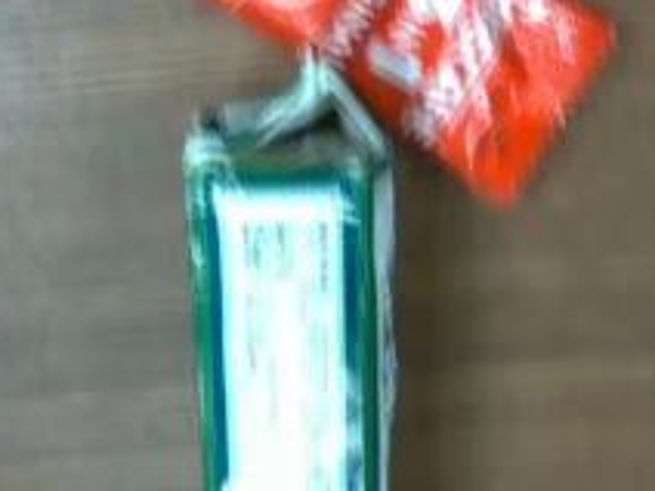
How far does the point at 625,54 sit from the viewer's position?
0.534 ft

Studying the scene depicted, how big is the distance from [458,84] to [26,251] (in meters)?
0.083

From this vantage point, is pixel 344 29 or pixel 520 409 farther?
pixel 520 409

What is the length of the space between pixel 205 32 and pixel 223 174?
3.9 centimetres

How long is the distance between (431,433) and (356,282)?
51 millimetres

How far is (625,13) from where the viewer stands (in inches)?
6.34

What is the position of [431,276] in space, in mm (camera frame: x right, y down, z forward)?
(19, 5, 177)

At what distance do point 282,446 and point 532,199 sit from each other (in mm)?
60

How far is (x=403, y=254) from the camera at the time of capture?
0.177 metres

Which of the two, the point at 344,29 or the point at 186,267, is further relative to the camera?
the point at 186,267

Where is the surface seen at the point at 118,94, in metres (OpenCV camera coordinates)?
(-0.035, -0.026, 0.176)

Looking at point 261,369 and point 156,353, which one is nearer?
point 261,369

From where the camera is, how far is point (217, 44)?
0.563 feet

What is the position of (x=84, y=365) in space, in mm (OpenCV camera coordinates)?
(-43, 22, 190)

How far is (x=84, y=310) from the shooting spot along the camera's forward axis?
0.187 meters

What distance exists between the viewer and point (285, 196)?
142 mm

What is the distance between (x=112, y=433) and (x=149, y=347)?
0.062 ft

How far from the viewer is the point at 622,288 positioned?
173mm

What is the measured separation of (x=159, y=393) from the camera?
19.0cm

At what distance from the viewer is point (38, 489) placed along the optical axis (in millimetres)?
198
